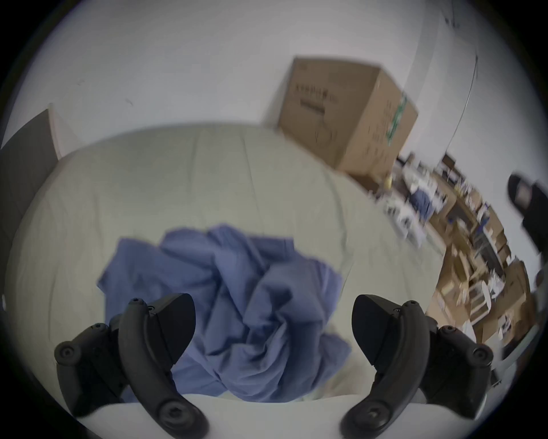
[INFO] the surface at x=211, y=307 z-depth: 195 millimetres
[INFO] distance from camera to the surface at x=230, y=321: 184 millimetres
[INFO] the surface at x=264, y=232 depth (from camera): 324 millimetres
[INFO] the surface at x=317, y=107 camera depth: 655 millimetres
[INFO] depth of the surface at x=230, y=201: 360 millimetres
[INFO] depth of the surface at x=285, y=117: 904 millimetres
